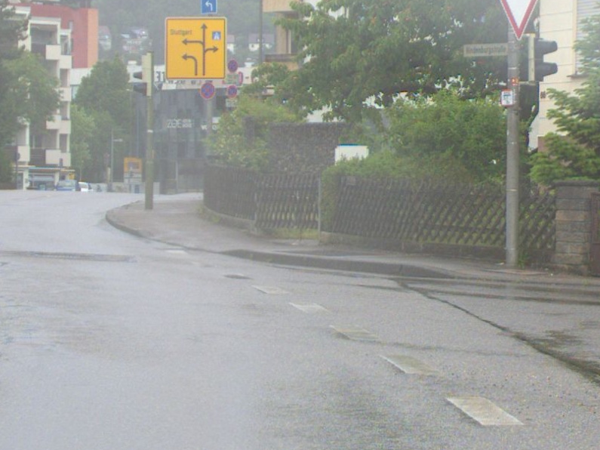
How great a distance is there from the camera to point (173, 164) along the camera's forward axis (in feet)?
168

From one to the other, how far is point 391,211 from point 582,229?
4545mm

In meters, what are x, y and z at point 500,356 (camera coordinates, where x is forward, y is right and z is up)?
(18.53, 1.44, -0.94)

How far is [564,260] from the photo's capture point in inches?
1240

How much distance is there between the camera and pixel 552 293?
27.0 metres

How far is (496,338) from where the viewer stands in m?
20.4

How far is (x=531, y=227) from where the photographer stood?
31.6 m

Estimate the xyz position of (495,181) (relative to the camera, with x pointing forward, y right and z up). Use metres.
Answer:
(36.01, 2.73, 0.60)

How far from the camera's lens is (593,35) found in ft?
125

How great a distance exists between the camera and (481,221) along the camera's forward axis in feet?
108

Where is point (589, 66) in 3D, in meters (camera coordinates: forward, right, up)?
(38.16, 4.29, 2.33)

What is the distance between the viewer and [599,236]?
31.0 m

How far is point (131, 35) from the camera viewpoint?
62.4 metres
